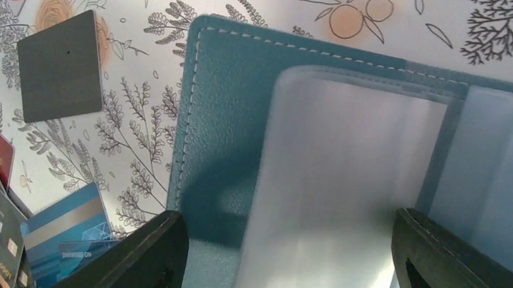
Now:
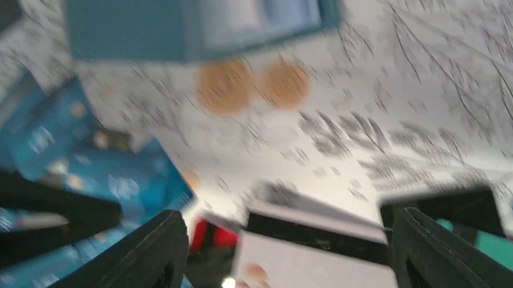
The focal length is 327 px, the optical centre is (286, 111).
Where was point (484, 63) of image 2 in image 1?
out of view
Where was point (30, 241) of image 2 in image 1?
out of view
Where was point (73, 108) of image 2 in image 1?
out of view
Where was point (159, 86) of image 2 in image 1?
out of view
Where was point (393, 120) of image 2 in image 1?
out of view
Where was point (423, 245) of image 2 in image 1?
on the gripper
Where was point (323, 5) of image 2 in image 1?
out of view
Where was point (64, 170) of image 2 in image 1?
out of view
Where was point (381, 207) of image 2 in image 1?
out of view
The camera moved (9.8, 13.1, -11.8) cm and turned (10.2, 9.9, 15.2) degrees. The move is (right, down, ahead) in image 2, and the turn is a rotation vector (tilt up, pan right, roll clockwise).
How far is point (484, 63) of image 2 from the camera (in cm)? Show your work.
Same point in image 1: out of view, so can't triangulate
Estimated depth ≈ 15.8 cm
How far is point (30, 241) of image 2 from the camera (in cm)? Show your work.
Same point in image 1: out of view, so can't triangulate
Estimated depth ≈ 15.1 cm
